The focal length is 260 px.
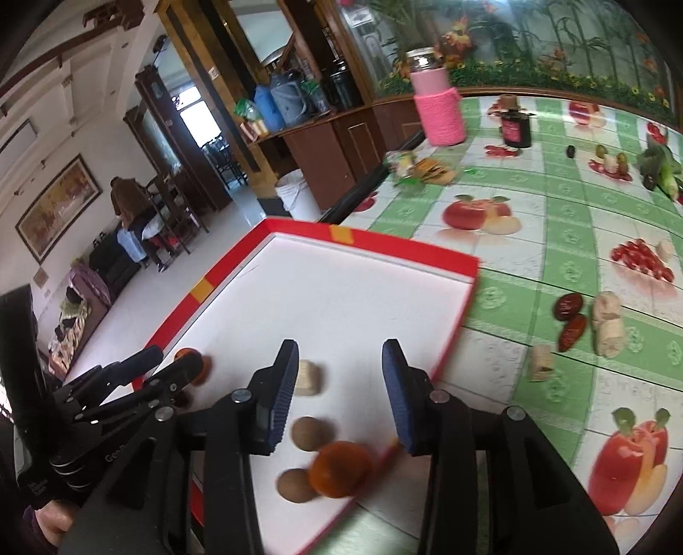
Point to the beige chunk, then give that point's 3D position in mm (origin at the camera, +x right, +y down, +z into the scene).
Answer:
[310, 378], at (-18, 61, 158)

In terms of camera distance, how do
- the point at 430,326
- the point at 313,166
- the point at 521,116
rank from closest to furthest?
1. the point at 430,326
2. the point at 521,116
3. the point at 313,166

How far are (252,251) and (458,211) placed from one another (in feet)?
0.818

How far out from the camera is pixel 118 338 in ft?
6.779

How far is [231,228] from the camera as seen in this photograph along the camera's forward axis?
2.628 metres

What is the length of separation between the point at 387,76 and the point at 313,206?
1.083 meters

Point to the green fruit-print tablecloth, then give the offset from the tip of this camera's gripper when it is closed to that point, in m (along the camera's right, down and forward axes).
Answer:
[534,239], offset (0.181, -0.076, 0.064)

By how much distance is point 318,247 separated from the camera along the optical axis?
28.5 cm

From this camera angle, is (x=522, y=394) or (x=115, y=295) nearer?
(x=522, y=394)

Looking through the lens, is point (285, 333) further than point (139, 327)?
No

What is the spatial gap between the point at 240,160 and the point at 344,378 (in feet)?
7.702

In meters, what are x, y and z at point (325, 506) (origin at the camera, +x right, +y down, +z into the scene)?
(-0.008, 0.133, 0.113)

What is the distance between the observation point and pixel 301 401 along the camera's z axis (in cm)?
16.9

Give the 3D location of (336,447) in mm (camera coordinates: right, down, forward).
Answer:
(-1, 86, 117)

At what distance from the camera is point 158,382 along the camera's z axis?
122 millimetres

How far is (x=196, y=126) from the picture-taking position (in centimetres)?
338.4

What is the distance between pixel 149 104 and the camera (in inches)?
85.31

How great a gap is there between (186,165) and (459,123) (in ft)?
11.849

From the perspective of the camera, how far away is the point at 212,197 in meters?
3.230
